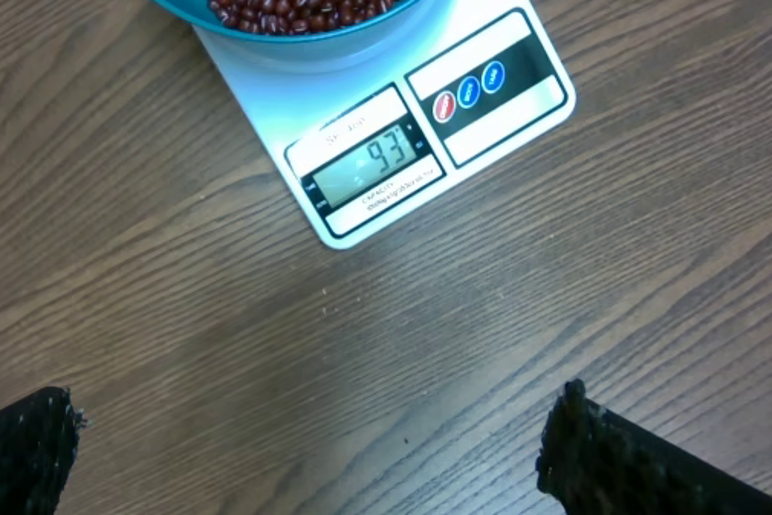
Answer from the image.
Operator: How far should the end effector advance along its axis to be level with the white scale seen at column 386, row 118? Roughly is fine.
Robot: 0.19 meters
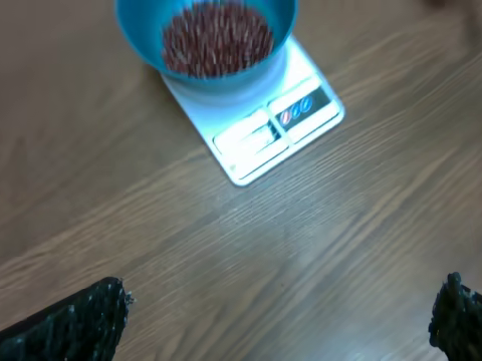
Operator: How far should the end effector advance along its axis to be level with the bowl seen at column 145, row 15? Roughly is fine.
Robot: 0.30 meters
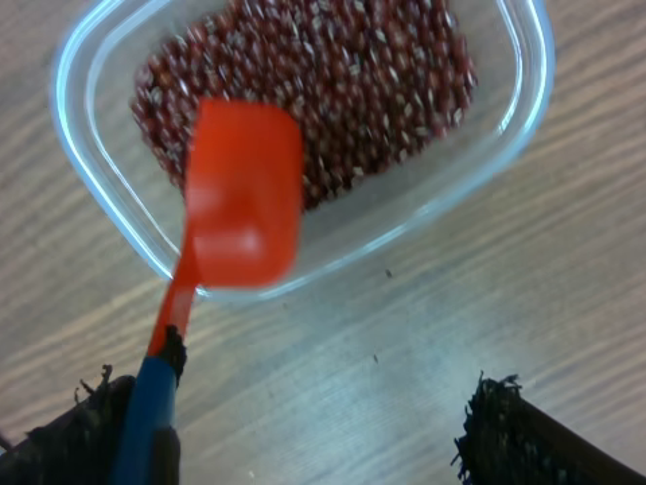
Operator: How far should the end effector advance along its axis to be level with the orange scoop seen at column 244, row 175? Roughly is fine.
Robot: 0.07 meters
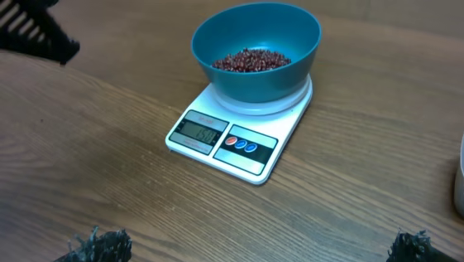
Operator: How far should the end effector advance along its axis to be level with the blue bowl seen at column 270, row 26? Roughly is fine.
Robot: 0.38 meters
